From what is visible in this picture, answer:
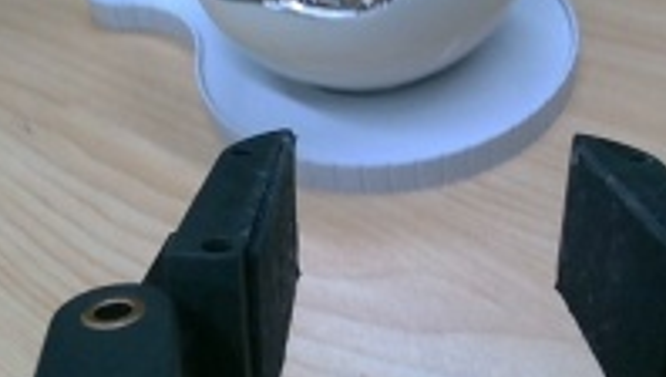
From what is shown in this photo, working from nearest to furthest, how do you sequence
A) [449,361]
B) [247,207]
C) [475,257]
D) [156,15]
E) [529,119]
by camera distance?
[247,207] → [449,361] → [475,257] → [529,119] → [156,15]

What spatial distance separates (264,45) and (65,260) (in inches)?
4.28

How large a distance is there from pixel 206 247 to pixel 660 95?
264 mm

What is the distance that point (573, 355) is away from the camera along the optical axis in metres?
0.222

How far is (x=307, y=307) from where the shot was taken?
24.8 centimetres

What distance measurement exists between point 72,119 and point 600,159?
28.6 centimetres

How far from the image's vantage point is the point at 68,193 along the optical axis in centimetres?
30.2

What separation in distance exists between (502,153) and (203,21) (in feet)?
0.519

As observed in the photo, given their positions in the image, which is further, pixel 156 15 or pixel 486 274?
pixel 156 15

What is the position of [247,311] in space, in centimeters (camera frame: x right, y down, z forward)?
(-0.9, 1.3, 7.7)

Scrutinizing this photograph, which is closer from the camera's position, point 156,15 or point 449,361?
point 449,361

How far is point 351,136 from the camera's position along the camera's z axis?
0.281m

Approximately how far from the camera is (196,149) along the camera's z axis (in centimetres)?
30.8

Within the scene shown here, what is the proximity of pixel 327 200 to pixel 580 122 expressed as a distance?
10.6 centimetres

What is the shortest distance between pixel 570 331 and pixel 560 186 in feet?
0.201

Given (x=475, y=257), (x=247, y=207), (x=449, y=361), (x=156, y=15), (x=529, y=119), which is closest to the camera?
(x=247, y=207)

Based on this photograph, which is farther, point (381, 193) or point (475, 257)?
point (381, 193)

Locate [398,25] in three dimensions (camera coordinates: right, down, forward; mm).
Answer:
(22, -54, 241)

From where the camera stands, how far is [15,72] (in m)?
0.368

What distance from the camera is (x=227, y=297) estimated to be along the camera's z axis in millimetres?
76

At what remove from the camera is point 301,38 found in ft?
0.823

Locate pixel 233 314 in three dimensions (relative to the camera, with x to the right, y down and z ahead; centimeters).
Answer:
(-1.0, 1.3, 7.6)

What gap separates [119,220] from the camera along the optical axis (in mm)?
288
